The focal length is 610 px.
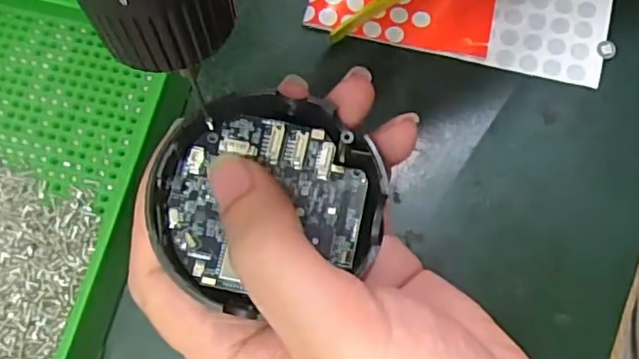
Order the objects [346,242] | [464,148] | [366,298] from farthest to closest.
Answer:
[464,148] → [346,242] → [366,298]

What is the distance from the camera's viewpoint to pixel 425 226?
239 mm

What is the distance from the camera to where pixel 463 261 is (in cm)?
23.6

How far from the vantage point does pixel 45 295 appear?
21.0 cm

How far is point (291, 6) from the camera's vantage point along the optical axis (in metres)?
0.266

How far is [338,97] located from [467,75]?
0.088m

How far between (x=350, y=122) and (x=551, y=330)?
0.111 m

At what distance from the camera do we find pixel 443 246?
0.237 meters

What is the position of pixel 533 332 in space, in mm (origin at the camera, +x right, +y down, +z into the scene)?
(80, 57, 228)

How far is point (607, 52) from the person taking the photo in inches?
10.24

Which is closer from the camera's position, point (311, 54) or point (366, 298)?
point (366, 298)

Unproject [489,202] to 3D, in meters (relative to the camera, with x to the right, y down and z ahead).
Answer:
(0.067, 0.009, 0.242)

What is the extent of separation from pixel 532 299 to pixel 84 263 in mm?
166

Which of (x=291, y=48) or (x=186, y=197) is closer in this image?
(x=186, y=197)

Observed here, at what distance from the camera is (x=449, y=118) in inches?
10.01

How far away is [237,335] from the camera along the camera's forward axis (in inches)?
7.05

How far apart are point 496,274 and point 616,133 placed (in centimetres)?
8.0

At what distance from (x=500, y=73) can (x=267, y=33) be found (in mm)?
102

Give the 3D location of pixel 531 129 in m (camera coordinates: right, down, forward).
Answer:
(0.088, -0.021, 0.252)

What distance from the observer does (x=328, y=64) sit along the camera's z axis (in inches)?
10.26

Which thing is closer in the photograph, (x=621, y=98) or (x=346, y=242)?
(x=346, y=242)

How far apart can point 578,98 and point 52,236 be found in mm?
215

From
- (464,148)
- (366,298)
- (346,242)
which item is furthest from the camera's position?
(464,148)
